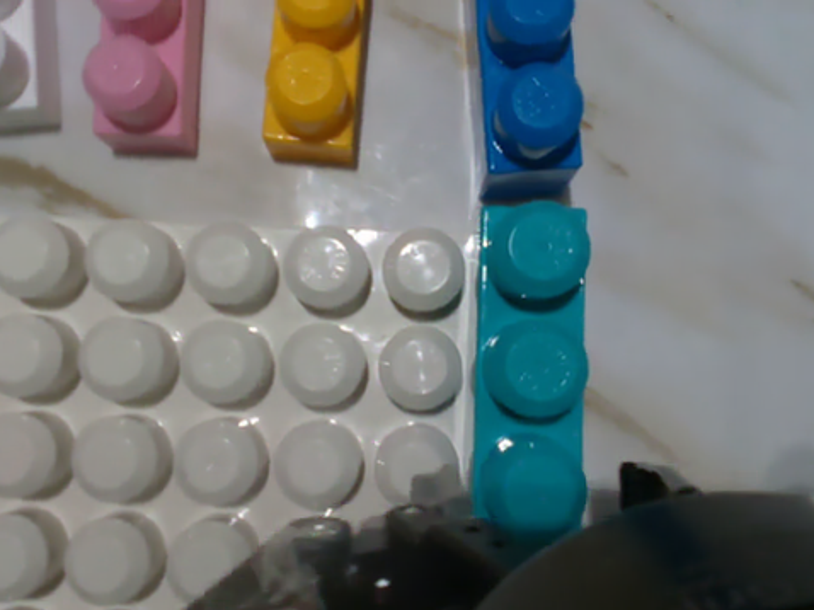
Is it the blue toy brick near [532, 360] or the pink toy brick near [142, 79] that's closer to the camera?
blue toy brick
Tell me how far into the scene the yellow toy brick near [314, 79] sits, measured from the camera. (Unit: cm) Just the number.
25.3
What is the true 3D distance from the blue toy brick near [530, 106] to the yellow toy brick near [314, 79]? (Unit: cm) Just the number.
7.2
